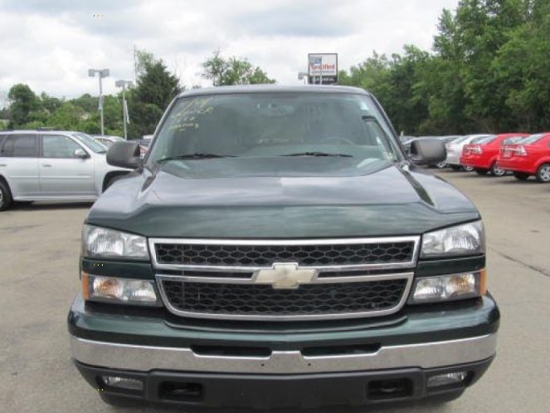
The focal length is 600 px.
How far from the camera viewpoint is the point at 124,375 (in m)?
2.55

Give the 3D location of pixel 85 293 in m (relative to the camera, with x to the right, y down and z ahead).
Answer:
(-0.87, 0.40, 2.75)

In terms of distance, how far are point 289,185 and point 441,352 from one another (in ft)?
3.43

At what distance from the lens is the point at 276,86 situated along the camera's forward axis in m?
4.55

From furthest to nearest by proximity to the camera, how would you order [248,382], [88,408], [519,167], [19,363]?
1. [519,167]
2. [19,363]
3. [88,408]
4. [248,382]

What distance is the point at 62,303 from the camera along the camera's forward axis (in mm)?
5558

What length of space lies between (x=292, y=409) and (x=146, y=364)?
65cm

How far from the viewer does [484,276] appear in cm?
284

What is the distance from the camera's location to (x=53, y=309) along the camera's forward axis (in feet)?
17.6

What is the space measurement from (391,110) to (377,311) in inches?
2993

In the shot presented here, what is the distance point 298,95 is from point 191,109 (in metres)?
0.77

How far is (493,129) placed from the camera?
4949 cm

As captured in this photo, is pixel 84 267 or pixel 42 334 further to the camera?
pixel 42 334

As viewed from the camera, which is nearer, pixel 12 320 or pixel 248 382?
pixel 248 382

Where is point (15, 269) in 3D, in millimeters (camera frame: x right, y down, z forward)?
(-3101, 752, 7128)

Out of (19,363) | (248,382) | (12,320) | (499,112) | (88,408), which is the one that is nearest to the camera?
(248,382)

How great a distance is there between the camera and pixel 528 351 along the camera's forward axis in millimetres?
4220

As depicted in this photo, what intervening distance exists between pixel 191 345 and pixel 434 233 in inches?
45.8

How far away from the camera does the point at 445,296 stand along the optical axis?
270cm

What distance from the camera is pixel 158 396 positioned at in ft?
8.40

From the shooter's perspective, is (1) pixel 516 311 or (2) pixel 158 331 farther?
(1) pixel 516 311

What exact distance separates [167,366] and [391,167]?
1.75 metres

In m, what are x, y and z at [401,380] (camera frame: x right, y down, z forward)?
(0.54, 0.74, 2.56)
